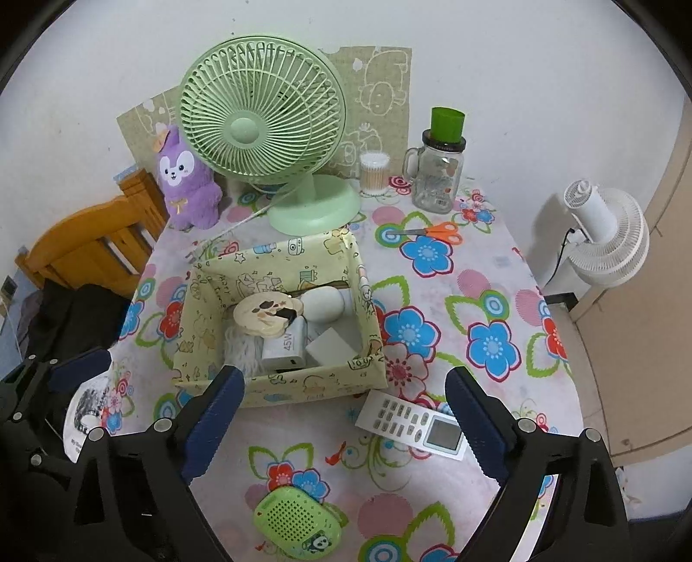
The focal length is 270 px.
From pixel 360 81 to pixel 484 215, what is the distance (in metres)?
0.34

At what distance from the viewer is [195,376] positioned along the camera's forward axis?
0.769 ft

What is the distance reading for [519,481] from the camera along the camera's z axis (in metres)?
0.04

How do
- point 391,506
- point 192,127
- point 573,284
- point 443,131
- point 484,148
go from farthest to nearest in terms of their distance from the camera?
point 573,284 → point 484,148 → point 443,131 → point 192,127 → point 391,506

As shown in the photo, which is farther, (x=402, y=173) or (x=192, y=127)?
(x=402, y=173)

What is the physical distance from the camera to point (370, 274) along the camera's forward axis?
0.38 meters

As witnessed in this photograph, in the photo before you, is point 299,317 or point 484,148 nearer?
point 299,317

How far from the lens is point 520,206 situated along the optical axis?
1.973ft

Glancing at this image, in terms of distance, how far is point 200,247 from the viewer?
1.409 feet

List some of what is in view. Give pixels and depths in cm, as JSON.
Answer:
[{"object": "green desk fan", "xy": [277, 134], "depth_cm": 25.0}, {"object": "white remote", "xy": [411, 422], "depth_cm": 24.5}, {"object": "pale yellow fabric box", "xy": [277, 394], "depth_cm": 22.8}, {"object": "green perforated gadget", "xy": [299, 521], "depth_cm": 20.1}, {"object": "purple plush", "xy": [186, 182], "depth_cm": 39.9}, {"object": "cotton swab jar", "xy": [374, 173], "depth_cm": 44.6}]

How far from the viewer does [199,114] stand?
0.22 meters

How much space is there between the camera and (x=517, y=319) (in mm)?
319

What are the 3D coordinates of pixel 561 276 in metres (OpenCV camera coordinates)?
(1.014, -0.091, 0.938)

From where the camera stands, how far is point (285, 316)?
0.29m

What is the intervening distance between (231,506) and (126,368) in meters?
0.27

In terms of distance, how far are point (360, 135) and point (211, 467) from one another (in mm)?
596

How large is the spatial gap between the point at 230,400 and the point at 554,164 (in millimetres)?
812

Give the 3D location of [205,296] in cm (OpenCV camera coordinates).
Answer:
(-16.7, 0.1, 29.0)
